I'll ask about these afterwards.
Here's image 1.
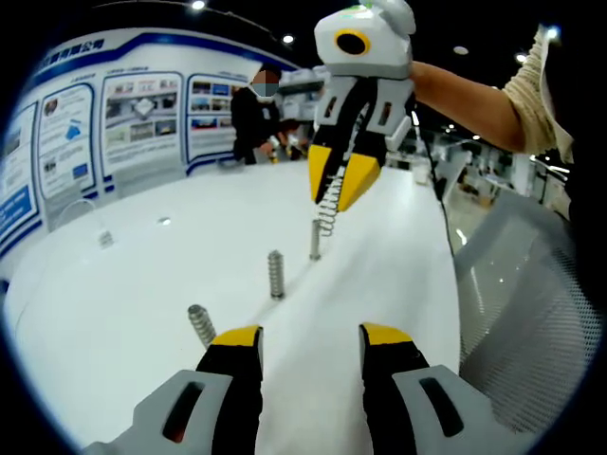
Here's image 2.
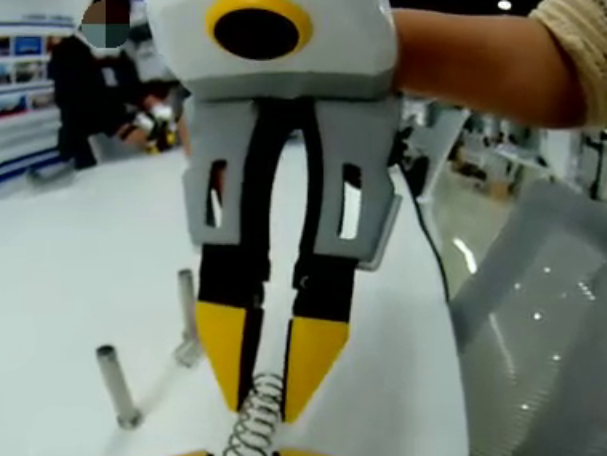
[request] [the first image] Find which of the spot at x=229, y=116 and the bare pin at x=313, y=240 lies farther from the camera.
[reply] spot at x=229, y=116
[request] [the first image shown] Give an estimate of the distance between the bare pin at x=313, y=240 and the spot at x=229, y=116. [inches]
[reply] 102.2
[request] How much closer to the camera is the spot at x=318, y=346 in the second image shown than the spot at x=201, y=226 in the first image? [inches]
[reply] 10.6
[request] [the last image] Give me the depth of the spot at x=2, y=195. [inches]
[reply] 62.1
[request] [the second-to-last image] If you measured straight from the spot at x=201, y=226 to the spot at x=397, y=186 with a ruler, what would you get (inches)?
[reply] 31.1
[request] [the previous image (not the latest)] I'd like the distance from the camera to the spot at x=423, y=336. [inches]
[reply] 6.2
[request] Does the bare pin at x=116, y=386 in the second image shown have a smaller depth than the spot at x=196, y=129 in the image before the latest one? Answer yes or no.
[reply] Yes
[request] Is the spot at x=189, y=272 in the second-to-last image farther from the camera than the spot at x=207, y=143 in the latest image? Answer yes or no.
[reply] Yes
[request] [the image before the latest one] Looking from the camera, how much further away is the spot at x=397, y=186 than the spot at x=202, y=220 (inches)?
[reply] 16.3
